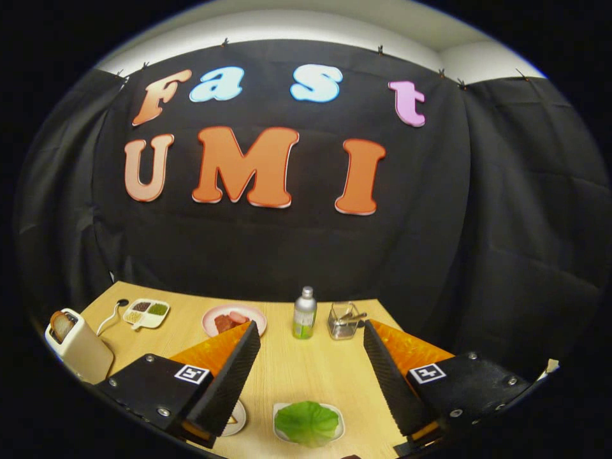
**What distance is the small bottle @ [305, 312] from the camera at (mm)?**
Around 460 millimetres.

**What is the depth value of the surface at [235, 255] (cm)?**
Around 73.2 centimetres.

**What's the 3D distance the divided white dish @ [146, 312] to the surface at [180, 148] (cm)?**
Around 65.9 centimetres.

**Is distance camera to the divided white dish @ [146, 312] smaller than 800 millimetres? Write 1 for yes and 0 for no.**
1

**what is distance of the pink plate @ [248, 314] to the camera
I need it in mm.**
Around 571 millimetres.

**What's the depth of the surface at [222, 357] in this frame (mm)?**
Around 84 millimetres.

